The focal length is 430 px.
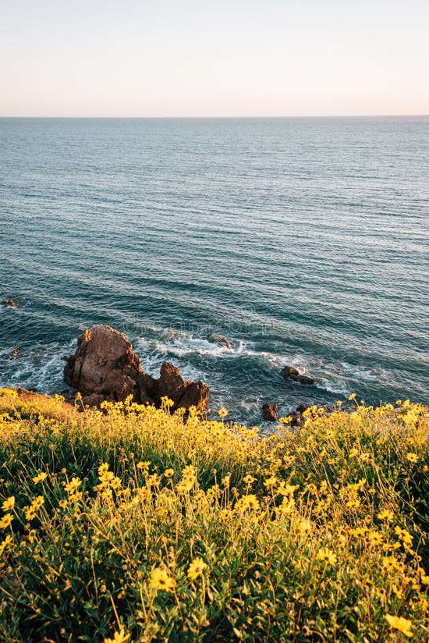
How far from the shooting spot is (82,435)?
9.43 meters

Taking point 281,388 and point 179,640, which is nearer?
point 179,640

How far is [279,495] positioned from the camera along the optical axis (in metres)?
8.11

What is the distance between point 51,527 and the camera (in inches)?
208

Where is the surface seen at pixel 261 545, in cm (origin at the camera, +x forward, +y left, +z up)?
(504, -55, -259)

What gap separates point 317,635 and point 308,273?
43.0 meters

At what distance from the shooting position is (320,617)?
14.3 ft

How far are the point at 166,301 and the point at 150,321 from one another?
375 centimetres

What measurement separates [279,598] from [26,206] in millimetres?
75848

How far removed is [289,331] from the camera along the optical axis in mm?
36780

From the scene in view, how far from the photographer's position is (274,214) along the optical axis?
66143 mm

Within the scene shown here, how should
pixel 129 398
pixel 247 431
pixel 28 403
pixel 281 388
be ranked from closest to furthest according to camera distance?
pixel 247 431 < pixel 129 398 < pixel 28 403 < pixel 281 388

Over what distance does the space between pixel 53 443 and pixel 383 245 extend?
168 ft

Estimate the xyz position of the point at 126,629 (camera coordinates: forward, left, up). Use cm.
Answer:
(418, 84, -295)

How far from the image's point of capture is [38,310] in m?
39.6

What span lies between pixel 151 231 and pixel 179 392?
34.9m

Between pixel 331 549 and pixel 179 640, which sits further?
pixel 331 549

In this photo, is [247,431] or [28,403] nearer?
[247,431]

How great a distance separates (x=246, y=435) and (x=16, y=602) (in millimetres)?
5377

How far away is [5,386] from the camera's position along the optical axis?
98.1 ft

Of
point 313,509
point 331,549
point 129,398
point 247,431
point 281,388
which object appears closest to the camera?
point 331,549

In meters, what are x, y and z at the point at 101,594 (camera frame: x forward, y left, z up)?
(4.64, 1.21, -2.91)

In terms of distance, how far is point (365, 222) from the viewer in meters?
61.8
